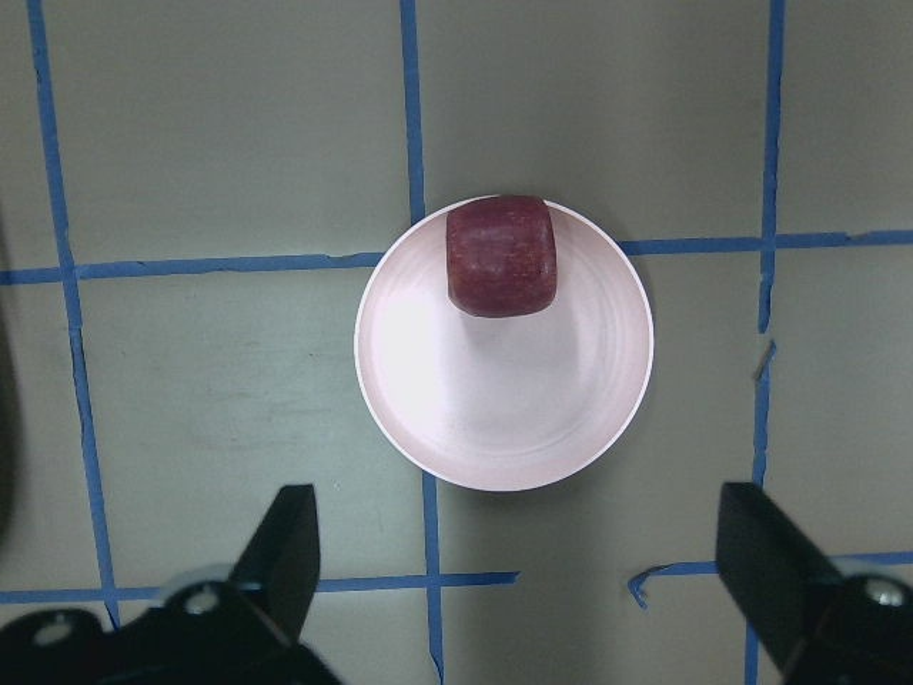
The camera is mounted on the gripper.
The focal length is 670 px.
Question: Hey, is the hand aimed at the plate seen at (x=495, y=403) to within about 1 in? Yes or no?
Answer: no

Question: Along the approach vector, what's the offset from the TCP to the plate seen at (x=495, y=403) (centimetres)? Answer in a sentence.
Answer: The approach-axis offset between the TCP and the plate seen at (x=495, y=403) is 30.0 cm.

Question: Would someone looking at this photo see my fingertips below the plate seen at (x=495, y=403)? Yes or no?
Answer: Yes.

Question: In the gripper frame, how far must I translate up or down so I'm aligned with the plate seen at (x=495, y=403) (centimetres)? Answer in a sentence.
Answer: The TCP, moving up or down in gripper coordinates to center on the plate seen at (x=495, y=403), needs to go 6.8 cm down.

